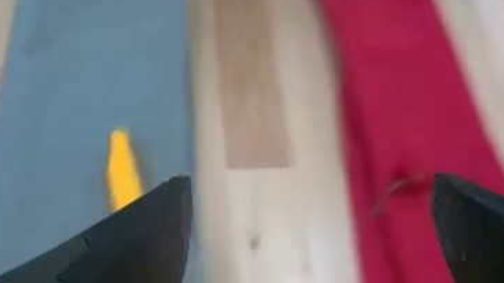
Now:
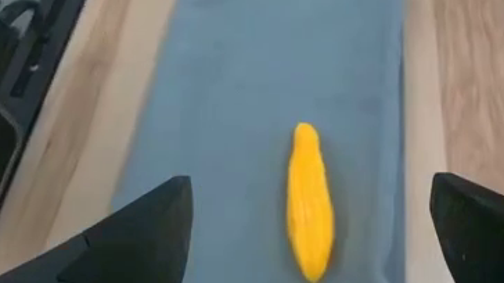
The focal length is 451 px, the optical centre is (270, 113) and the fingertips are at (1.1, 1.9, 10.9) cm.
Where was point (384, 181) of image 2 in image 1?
[178, 161]
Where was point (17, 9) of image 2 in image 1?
out of view
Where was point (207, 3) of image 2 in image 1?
[33, 49]
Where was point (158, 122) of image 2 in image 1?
[5, 149]
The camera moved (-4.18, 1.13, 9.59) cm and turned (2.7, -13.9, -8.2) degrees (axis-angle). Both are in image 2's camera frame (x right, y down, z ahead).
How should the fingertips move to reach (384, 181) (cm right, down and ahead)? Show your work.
Same point in image 1: (178, 161)
Lens distortion: small
Corrected for the turn = (178, 161) rotated by (-2.7, 13.9, 8.2) degrees = (281, 176)
Disparity in x = 281 − 384 = -103 px
Pixels from centre = 281 − 270 = 11 px
Depth = (focal length × move right − pixels from centre × move ahead) ÷ disparity = (451 × (-4.18) − 11 × 9.59) ÷ (-103) = (-1885.18 − 105.49) ÷ (-103) = -1990.67 ÷ (-103) = 19.3 cm
Right of the camera = (x − centre x) × depth ÷ focal length = (384 − 270) × 19.3 ÷ 451 = 4.9 cm
Down from the camera = (y − centre y) × depth ÷ focal length = (181 − 113) × 19.3 ÷ 451 = 2.9 cm
From the fingertips = (right, down, depth) − fingertips = (4.9, 2.9, 19.3) − (1.1, 1.9, 10.9) = (3.8, 1.0, 8.4) cm
Between the fingers? no
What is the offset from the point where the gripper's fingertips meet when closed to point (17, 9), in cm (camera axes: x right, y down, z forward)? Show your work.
Same point in image 1: out of view, so can't triangulate
Depth by eye ≈ 19.6 cm
Right of the camera = (x − centre x) × depth ÷ focal length = (17 − 270) × 19.6 ÷ 451 = -11.0 cm
Down from the camera = (y − centre y) × depth ÷ focal length = (9 − 113) × 19.6 ÷ 451 = -4.5 cm
From the fingertips = (right, down, depth) − fingertips = (-11.0, -4.5, 19.6) − (1.1, 1.9, 10.9) = (-12.1, -6.4, 8.7) cm
Between the fingers? no
